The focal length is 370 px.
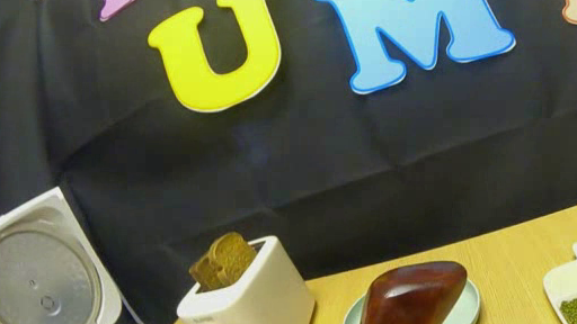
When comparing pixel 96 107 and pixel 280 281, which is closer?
pixel 280 281

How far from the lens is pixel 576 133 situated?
0.592 meters

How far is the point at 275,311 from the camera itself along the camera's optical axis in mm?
497

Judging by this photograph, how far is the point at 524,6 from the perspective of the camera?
1.933 ft

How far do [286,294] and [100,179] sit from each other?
73.3 centimetres

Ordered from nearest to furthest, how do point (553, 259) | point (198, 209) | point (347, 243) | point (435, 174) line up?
point (553, 259) → point (435, 174) → point (347, 243) → point (198, 209)

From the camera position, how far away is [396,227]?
2.540 feet

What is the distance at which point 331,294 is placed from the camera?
25.40 inches

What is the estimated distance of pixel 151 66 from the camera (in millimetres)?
879

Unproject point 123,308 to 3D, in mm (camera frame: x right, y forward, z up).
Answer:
(-576, 1013, -504)

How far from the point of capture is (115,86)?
0.923 meters

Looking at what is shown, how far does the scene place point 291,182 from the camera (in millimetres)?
829

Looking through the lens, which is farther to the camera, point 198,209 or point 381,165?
point 198,209

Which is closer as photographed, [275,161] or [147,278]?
[275,161]

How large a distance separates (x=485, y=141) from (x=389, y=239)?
33.1 centimetres

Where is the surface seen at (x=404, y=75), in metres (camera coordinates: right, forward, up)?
(0.230, 0.711, 0.209)

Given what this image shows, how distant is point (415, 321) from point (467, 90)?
0.709 metres

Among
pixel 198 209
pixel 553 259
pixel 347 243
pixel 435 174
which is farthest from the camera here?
pixel 198 209

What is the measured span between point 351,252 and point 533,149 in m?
0.498

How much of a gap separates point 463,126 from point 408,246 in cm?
33.5

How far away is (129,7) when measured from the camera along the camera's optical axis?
895 millimetres

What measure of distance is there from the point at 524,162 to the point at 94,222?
119.3 centimetres

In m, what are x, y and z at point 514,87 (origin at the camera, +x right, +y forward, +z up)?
(0.452, 0.632, 0.193)
